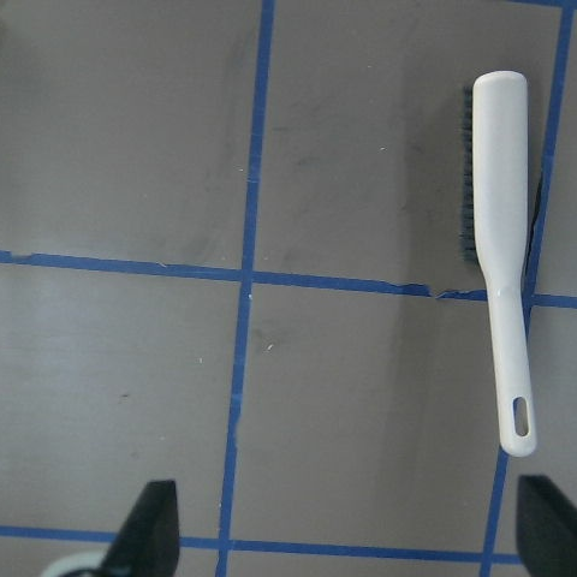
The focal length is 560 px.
[request] The brush at (x=499, y=241): how do the jaws need to move on all three axes to get there, in centimetres? Round it.
[reply] right 13; up 7; forward 26
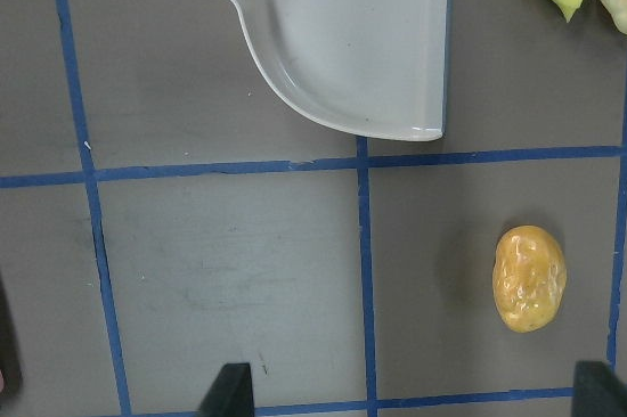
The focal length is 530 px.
[request] The dustpan at (x=342, y=57): how do the jaws need to move on all three axes to get there, in centimetres? Round it.
[reply] left 5; up 14; forward 33
